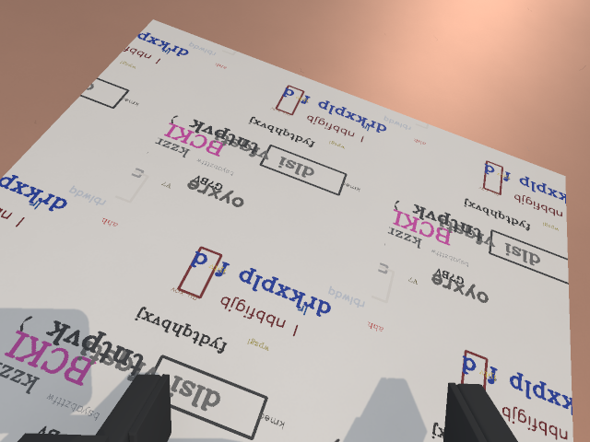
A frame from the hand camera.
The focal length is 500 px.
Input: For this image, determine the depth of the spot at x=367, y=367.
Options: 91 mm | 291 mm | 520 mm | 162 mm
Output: 162 mm
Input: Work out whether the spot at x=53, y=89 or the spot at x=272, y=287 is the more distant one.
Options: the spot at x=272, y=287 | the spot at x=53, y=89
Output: the spot at x=53, y=89
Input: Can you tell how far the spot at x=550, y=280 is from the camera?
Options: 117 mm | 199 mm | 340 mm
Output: 199 mm
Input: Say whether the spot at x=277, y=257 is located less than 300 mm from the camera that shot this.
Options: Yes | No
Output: Yes
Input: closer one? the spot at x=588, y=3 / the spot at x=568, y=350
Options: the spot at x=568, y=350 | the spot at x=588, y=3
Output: the spot at x=568, y=350
